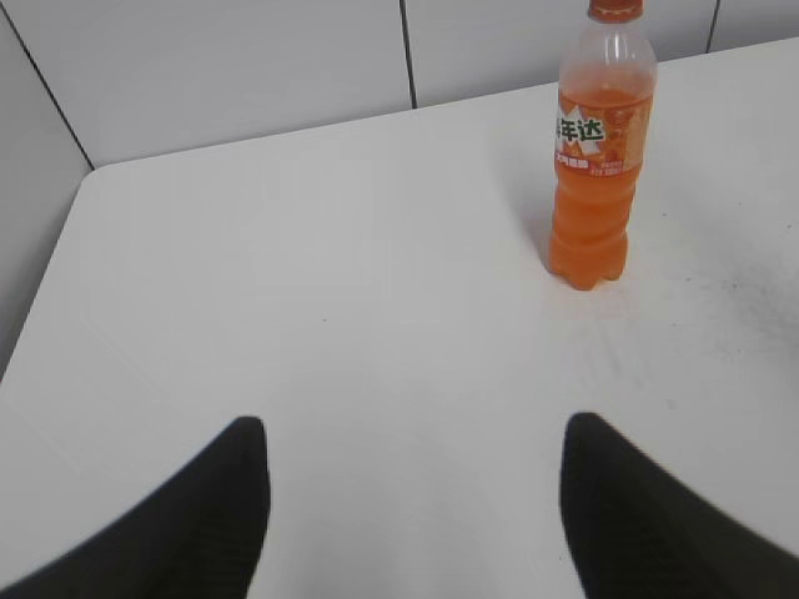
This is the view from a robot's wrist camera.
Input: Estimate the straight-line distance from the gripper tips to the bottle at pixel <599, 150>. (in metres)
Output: 0.329 m
